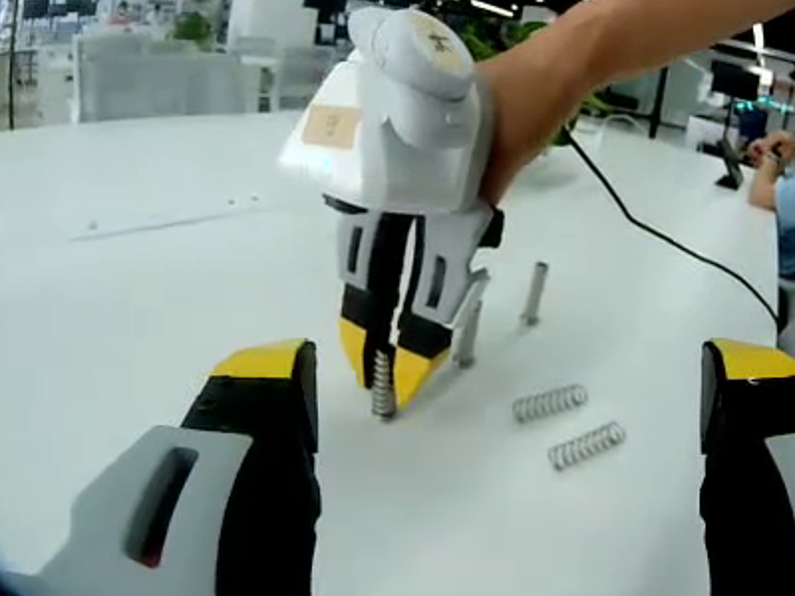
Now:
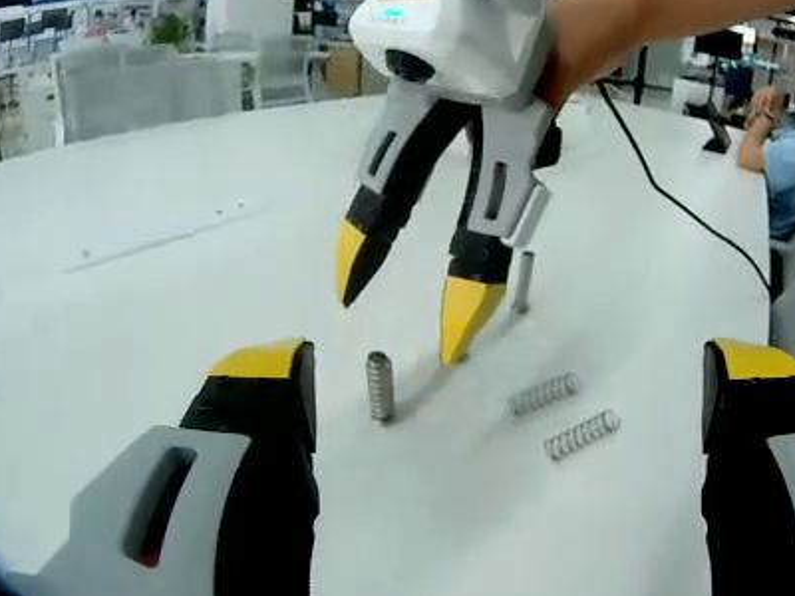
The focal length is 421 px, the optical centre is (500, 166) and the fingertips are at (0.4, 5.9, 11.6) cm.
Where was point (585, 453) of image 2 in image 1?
[588, 463]
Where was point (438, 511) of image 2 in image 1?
[438, 509]
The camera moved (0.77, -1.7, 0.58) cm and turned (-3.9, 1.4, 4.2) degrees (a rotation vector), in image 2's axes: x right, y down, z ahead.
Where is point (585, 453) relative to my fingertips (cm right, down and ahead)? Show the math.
In image 1: (588, 463)
Lens distortion: large, but it has little effect on this depth
Without the rotation = (588, 463) rotated by (3.9, -1.4, -4.2) degrees = (593, 414)
Shift in y = 414 - 453 = -39 px
Pixels from centre = 414 - 166 = 248 px
Depth = (focal length * move down - pixels from centre * move ahead) / shift = (421 * (-1.7) - 248 * 0.58) / (-39) = (-715.7 - 143.84) / (-39) = -859.54 / (-39) = 22.0 cm
Right of the camera: about 5.5 cm
Down from the camera: about 18.5 cm
From the fingertips = (right, down, depth) - fingertips = (5.5, 18.5, 22.0) - (0.4, 5.9, 11.6) = (5.1, 12.6, 10.4) cm
Would closing now pinch that exact spot? no
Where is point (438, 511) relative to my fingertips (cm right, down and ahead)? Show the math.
In image 1: (438, 509)
Lens distortion: too large to triangulate
Depth: about 17.1 cm
Right of the camera: about -3.4 cm
Down from the camera: about 19.0 cm
From the fingertips = (right, down, depth) - fingertips = (-3.4, 19.0, 17.1) - (0.4, 5.9, 11.6) = (-3.8, 13.1, 5.5) cm
Would closing now pinch that exact spot? no
